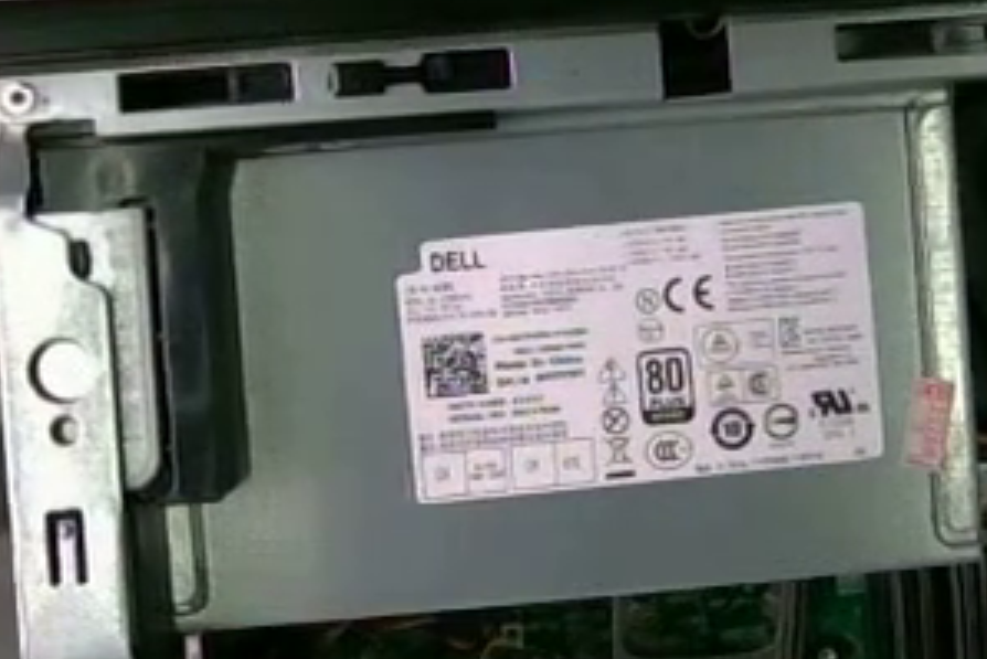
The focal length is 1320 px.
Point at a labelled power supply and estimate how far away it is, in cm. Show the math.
Pixel: (594, 365)
Opposite edges: (87, 349), (959, 285)
Size in pixels = √((959 - 87)² + (349 - 285)²) = 874 px
Actual size ≈ 14.0 cm
Depth = focal length × actual size / size in pixels = 1320 × 14.0 / 874 = 21.1 cm
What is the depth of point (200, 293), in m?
0.203
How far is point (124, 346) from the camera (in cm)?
19.9
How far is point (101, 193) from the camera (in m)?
0.201
